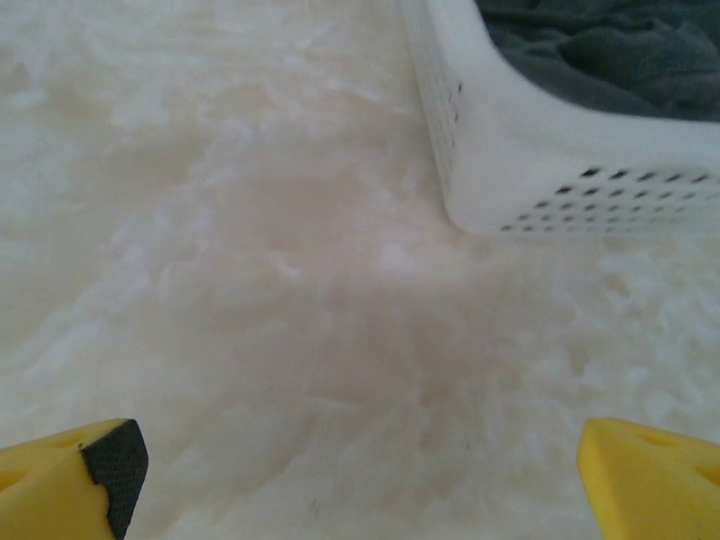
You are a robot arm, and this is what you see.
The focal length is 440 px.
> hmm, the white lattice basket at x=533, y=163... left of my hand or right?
Right
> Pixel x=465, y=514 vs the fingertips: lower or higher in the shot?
Lower
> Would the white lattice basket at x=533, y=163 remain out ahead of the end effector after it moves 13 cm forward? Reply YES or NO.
NO
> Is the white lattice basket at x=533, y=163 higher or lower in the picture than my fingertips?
Higher
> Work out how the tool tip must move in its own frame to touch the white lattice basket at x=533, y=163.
5.1 cm right, then 4.5 cm up, then 6.2 cm forward
